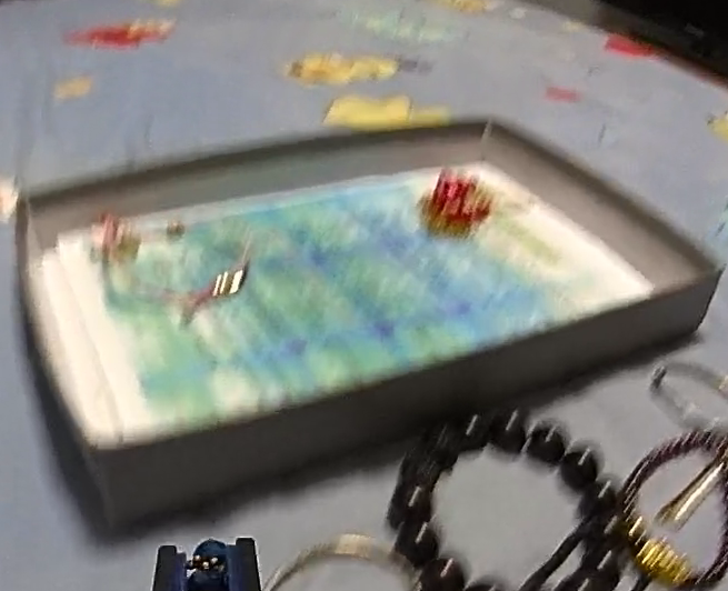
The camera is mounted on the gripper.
**Question:** distance camera point (715, 480)
A rough figure will do.
**Answer:** 0.23m

**Question:** Camera-to-point (317, 36) range? A rough figure will do.
**Answer:** 0.74m

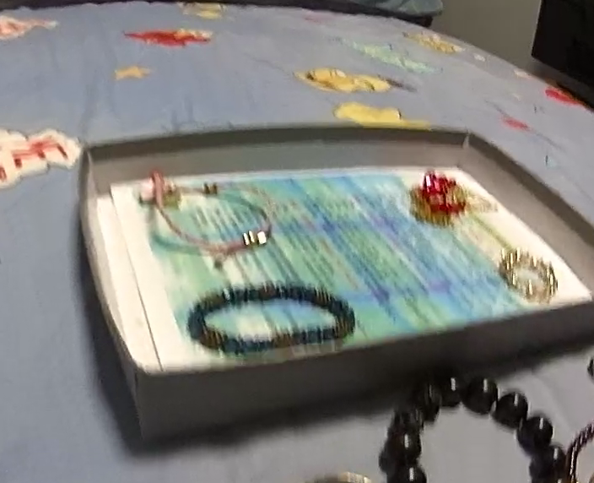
**Question:** distance camera point (2, 211)
A rough figure will do.
**Answer:** 0.27m

**Question:** Camera-to-point (77, 93) range? A rough figure will do.
**Answer:** 0.47m

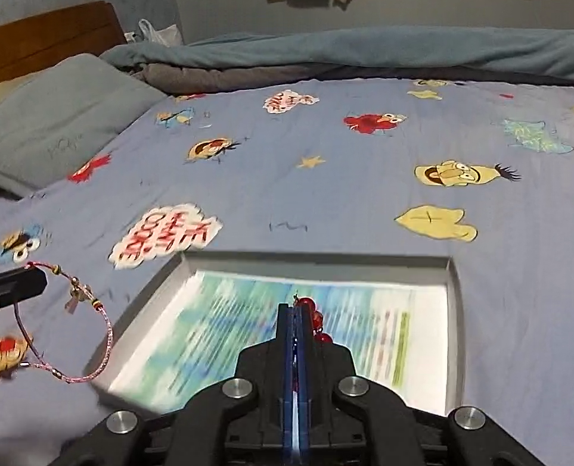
**Question:** distance camera point (567, 249)
A rough figure will do.
**Answer:** 0.32m

**Question:** Camera-to-point (368, 99) range? A rough figure will do.
**Answer:** 0.87m

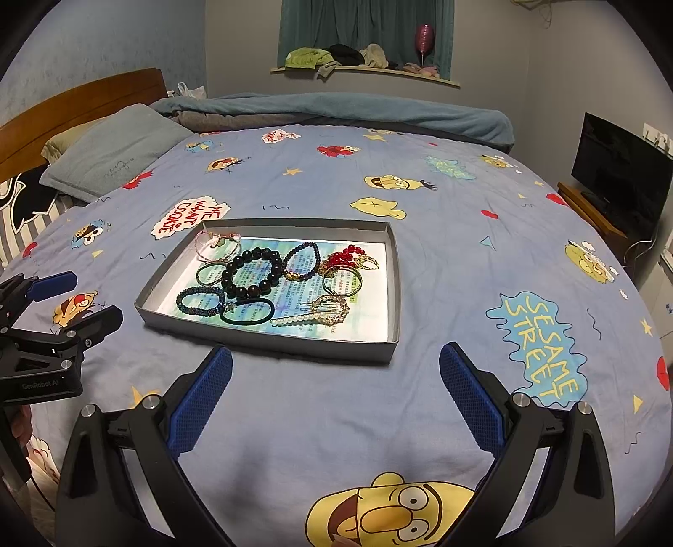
**Question:** distance camera point (275, 122)
A rough figure will do.
**Answer:** 1.00m

**Question:** Camera-to-point (197, 281) range? A rough figure will do.
**Answer:** 0.31m

